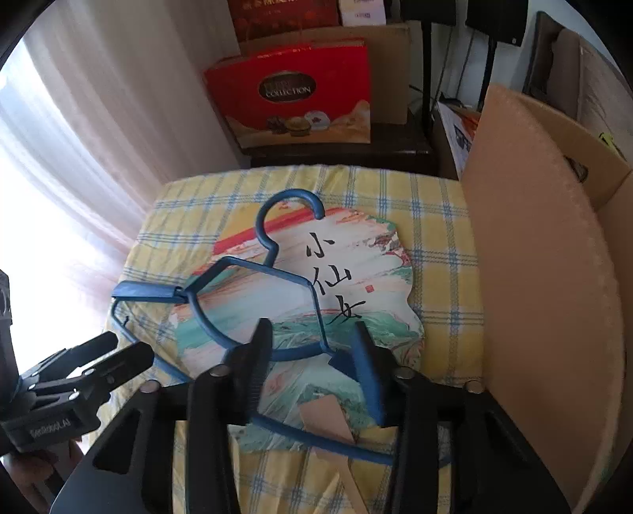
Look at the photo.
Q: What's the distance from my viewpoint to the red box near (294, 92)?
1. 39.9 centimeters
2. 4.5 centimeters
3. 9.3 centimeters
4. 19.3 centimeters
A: 1
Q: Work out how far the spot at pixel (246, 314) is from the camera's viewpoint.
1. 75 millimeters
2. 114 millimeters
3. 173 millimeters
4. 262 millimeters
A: 3
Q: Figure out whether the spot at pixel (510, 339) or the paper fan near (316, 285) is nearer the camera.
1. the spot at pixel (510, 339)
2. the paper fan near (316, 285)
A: 1
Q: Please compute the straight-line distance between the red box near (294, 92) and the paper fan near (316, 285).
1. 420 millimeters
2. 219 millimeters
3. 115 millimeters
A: 1
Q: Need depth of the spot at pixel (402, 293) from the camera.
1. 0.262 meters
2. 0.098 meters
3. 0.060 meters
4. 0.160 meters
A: 4
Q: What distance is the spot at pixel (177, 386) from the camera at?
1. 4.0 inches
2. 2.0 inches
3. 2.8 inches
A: 3
